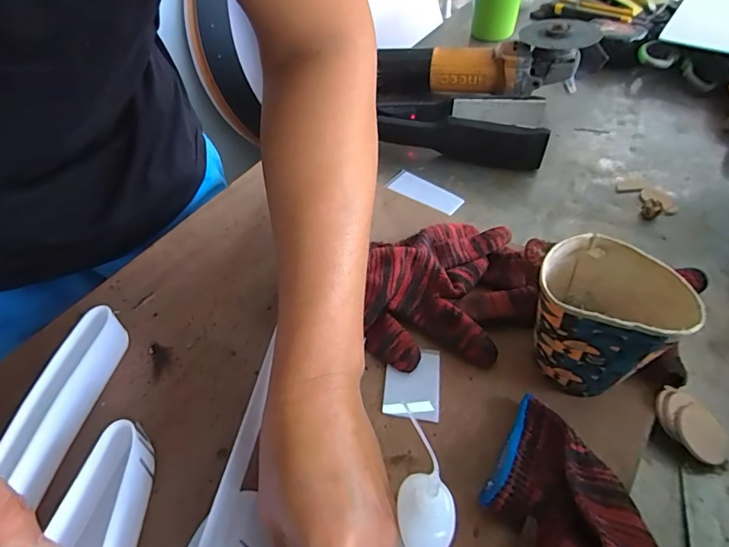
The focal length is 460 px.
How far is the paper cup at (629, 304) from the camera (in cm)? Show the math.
Endpoints: (535, 314), (705, 314)
Actual span ≈ 11.5 cm
Span in the image = 705 − 535 = 170 px
Distance = focal length × actual span / span in the image = 460 × 11.5 / 170 = 31.1 cm
